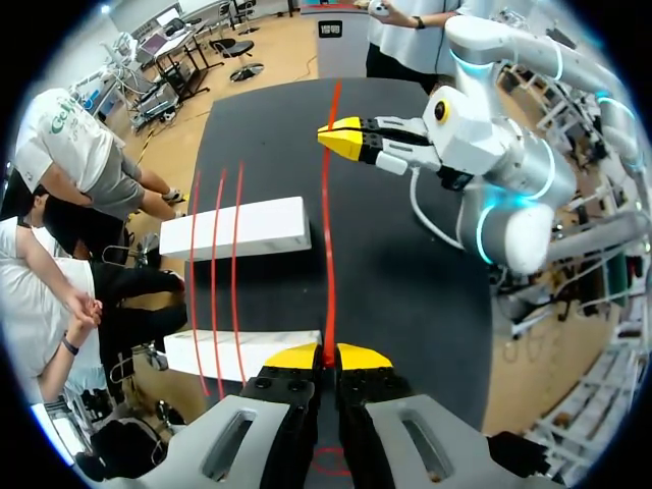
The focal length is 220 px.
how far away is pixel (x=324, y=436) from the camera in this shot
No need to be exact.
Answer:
The camera is 34 cm from pixel (x=324, y=436).
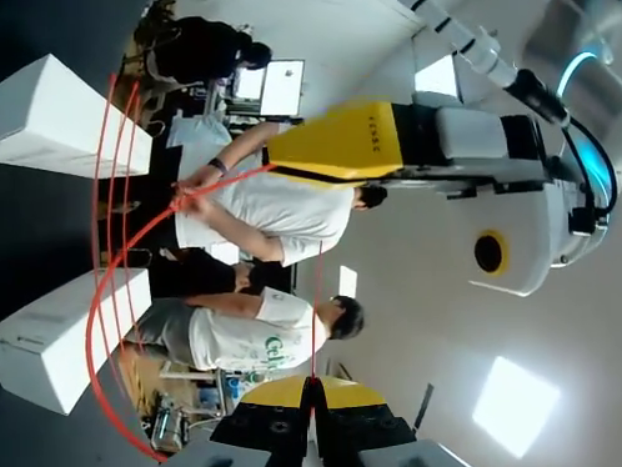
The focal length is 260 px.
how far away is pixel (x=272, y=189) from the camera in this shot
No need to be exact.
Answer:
The camera is 86 cm from pixel (x=272, y=189).
